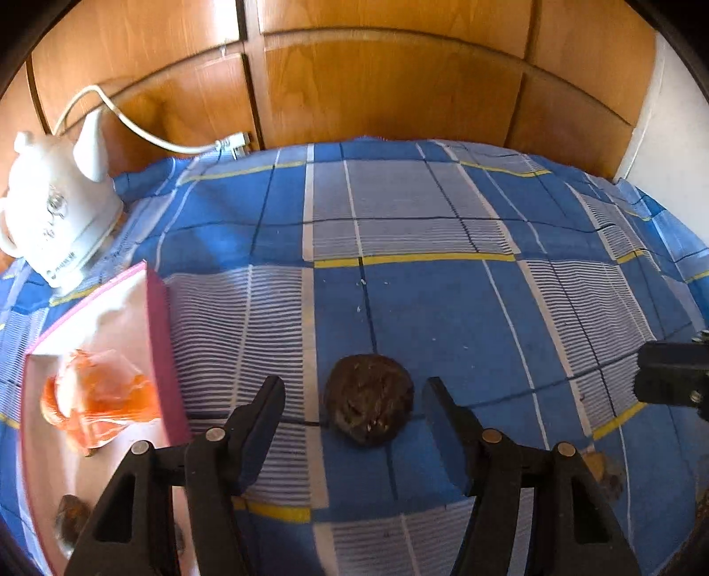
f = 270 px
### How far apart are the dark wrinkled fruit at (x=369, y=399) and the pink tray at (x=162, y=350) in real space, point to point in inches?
I'd say 4.7 inches.

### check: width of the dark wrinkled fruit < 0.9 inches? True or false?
False.

